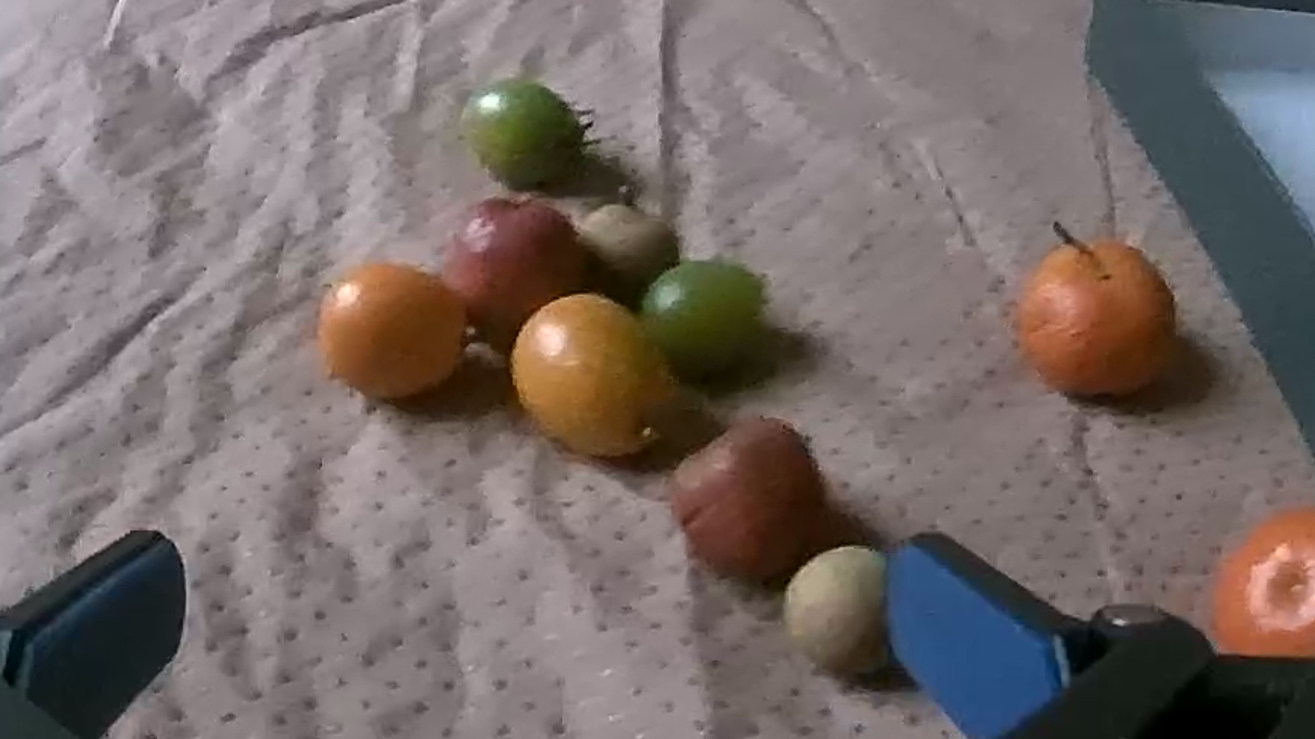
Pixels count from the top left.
> If the green tomato at [520, 129] and the dark red fruit at [750, 499] were both pushed leftward across the camera's view, which of the green tomato at [520, 129] or the dark red fruit at [750, 499] would be in the lead?
The green tomato
> With left and right reversed by mistake, which of the green tomato at [520, 129] or the dark red fruit at [750, 499] would be picked as 'the one on the right'?
The green tomato
> If depth is the z coordinate along the optical axis, pointing away from the lens, is the depth of the small tan fruit at [838, 612] higher than that of the green tomato at [520, 129]?
No
> Would it be incorrect to say the green tomato at [520, 129] sits farther from the lens than the dark red fruit at [750, 499]?
No
